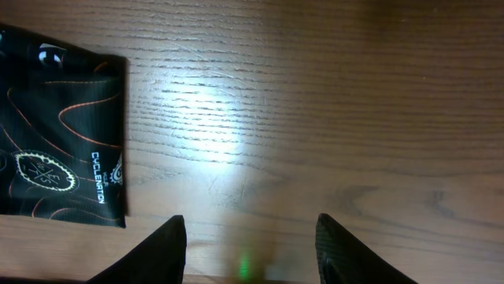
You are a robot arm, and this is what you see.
(1) Sideways and up-down adjustment to point the claw at the dark fabric at (61, 81)? (Unit: cm)
Solution: The offset is 11.3 centimetres left and 4.0 centimetres up.
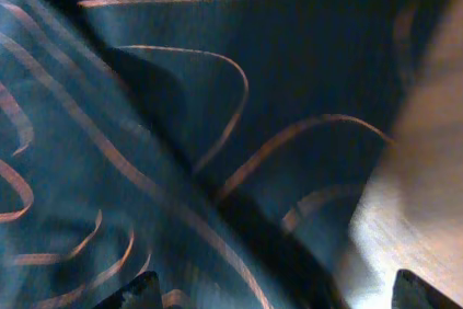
(2) Sideways and up-down adjustment to point the claw at the dark fabric at (158, 138)? (Unit: cm)
Solution: The offset is 4.0 centimetres left and 3.1 centimetres up.
